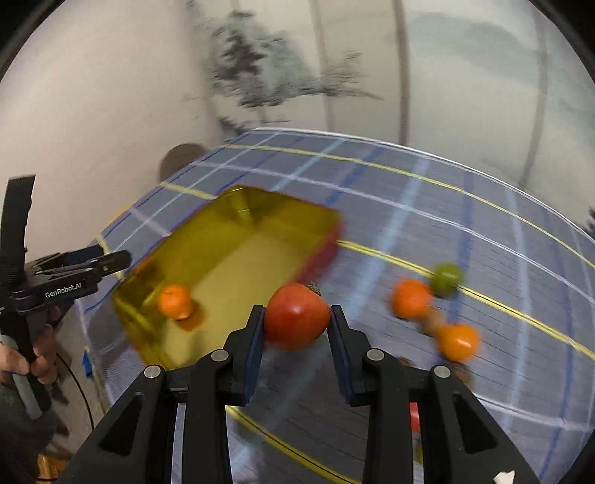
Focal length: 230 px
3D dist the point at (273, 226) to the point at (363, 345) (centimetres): 24.2
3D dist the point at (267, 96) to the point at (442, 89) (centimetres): 101.7
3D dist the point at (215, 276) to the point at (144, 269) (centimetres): 9.1
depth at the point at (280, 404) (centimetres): 15.8
